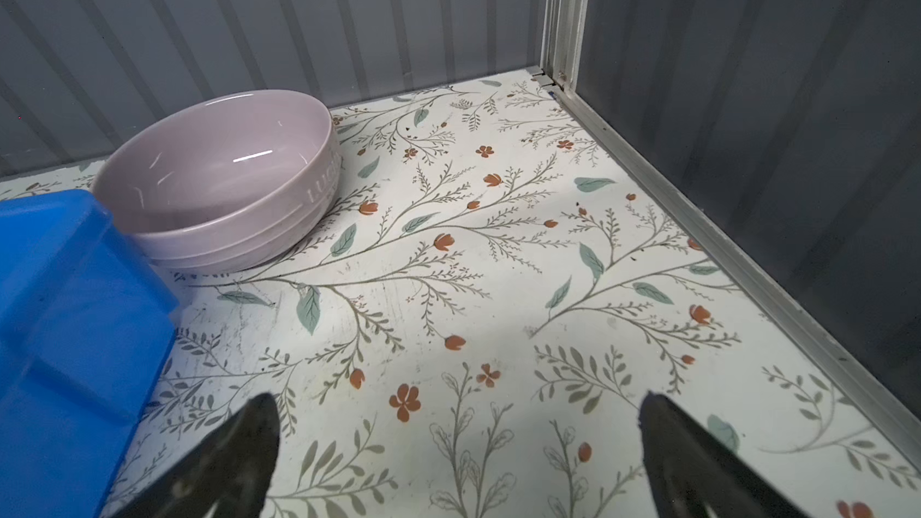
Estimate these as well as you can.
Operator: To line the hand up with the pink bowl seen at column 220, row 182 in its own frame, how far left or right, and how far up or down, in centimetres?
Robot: 21.5 left and 4.5 down
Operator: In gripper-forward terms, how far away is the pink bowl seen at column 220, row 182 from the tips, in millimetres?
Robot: 247
